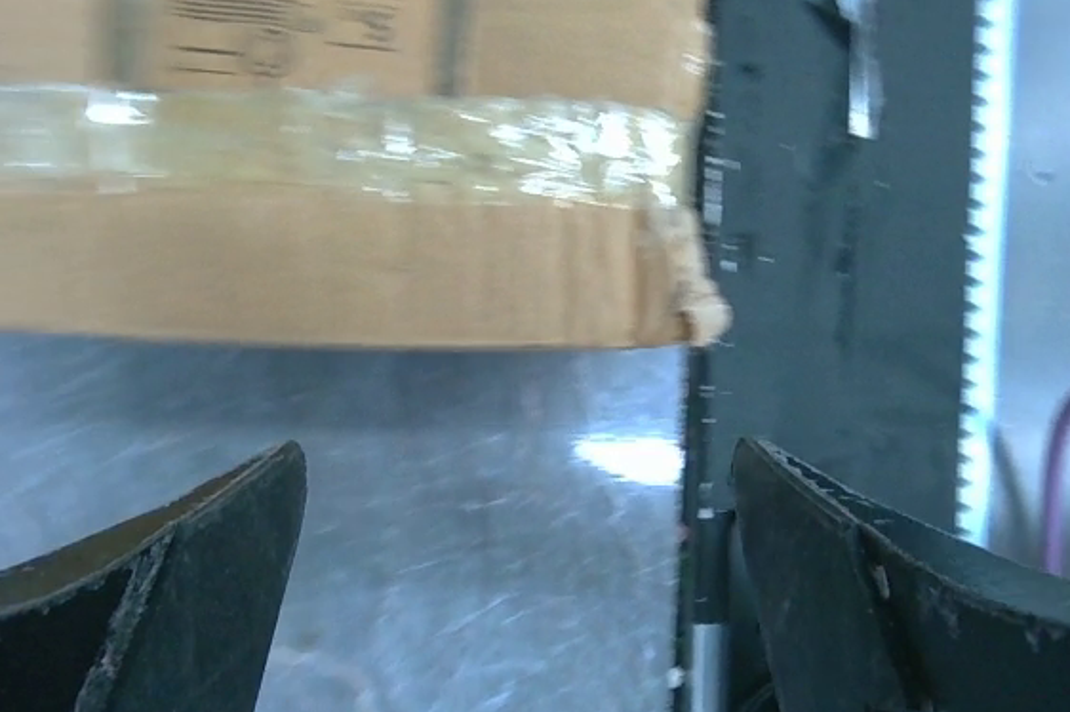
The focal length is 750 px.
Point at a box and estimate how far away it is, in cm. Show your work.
Pixel: (257, 12)
Opposite edges: (155, 10), (444, 26)
Apparent size = √((444 − 155)² + (26 − 10)²) = 289 px
True size ≈ 7.5 cm
Distance = focal length × true size ÷ apparent size = 750 × 7.5 ÷ 289 = 19.5 cm
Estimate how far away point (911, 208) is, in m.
0.315
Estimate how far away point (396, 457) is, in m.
0.315
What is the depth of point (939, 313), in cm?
31.9
